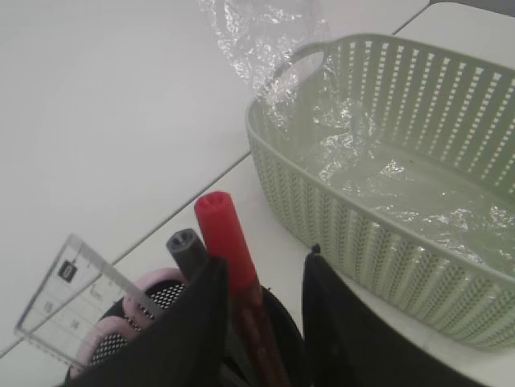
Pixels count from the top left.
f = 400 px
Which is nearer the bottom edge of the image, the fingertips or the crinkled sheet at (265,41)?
The fingertips.
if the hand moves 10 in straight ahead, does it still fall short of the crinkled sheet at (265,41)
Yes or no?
No.
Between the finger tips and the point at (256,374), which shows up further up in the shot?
The finger tips.
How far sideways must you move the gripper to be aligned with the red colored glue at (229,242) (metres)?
0.011 m to the left.
